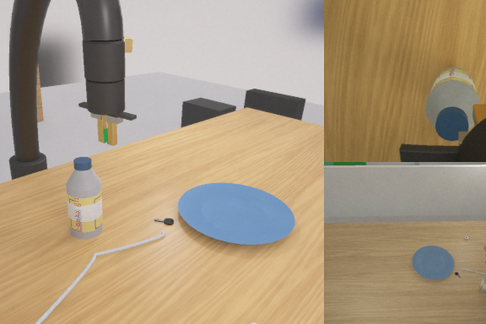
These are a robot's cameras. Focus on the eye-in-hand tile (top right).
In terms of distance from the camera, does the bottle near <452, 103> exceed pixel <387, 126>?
No
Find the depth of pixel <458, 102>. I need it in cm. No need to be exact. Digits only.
20
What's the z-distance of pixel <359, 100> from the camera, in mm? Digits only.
361
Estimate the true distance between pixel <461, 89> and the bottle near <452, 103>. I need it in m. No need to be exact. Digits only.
0.02
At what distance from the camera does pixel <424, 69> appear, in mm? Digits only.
319
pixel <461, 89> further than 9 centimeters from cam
Yes
